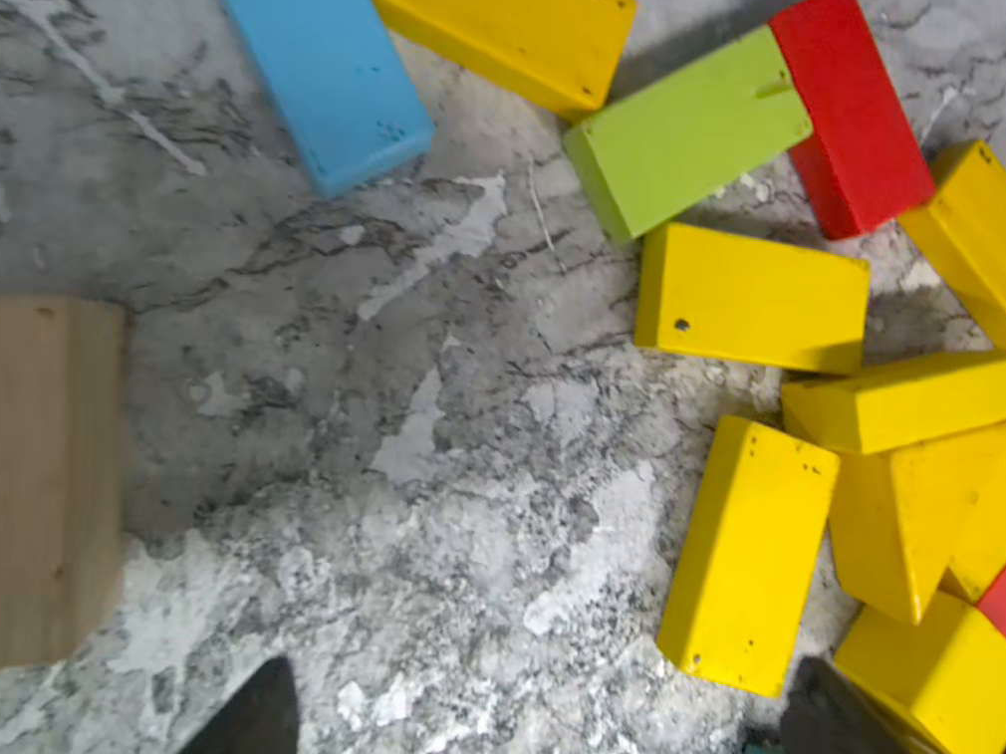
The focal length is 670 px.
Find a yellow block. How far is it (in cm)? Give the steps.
Location: (746, 567)
Edge pixels: (686, 538), (813, 572)
Apparent size = sqrt((813 - 686)^2 + (572 - 538)^2) = 131 px
Real size: about 3.3 cm
Distance from the camera = focal length * real size / apparent size = 670 * 3.3 / 131 = 16.9 cm
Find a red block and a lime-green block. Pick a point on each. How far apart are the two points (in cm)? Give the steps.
Red block: pixel (860, 160), depth: about 17.6 cm
Lime-green block: pixel (660, 147), depth: about 16.1 cm
Offset in the image plane: about 5.5 cm
Depth offset = 17.6 - 16.1 = 1.5 cm
Total distance = sqrt(offset in the image plane^2 + depth offset^2) = sqrt(5.5^2 + 1.5^2) = 5.7 cm
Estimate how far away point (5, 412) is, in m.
0.112
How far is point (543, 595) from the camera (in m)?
0.165
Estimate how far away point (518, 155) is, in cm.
16.7
